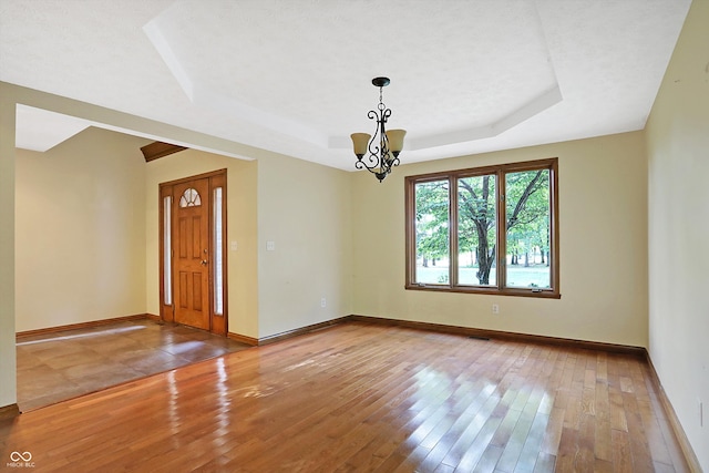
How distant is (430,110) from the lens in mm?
3621

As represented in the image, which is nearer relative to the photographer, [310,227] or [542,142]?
[542,142]

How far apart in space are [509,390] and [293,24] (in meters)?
3.06

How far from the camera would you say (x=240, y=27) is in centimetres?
219

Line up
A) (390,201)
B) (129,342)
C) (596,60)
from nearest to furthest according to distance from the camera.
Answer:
(596,60), (129,342), (390,201)

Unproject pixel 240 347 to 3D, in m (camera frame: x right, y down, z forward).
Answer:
(-1.33, 1.29, 4.34)

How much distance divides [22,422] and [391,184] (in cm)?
462

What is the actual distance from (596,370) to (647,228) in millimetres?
1523

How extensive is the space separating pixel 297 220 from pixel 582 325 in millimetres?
3637

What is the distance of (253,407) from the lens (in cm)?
271

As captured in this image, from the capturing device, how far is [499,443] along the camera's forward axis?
7.18 feet

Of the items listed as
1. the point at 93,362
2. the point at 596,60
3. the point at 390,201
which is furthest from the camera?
the point at 390,201

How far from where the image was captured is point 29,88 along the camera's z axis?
270 centimetres

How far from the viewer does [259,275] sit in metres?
4.47

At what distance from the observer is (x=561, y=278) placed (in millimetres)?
4277

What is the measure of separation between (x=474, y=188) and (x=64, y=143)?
5662 millimetres

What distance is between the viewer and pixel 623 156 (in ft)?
12.9

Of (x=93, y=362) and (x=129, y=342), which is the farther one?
(x=129, y=342)

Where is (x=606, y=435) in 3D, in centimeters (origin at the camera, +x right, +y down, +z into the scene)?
(155, 122, 228)

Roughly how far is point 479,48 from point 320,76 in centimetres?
117

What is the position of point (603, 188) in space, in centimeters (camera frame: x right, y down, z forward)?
(270, -52, 404)

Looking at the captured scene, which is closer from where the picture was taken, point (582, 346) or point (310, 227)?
point (582, 346)

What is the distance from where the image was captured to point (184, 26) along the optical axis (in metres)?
2.18
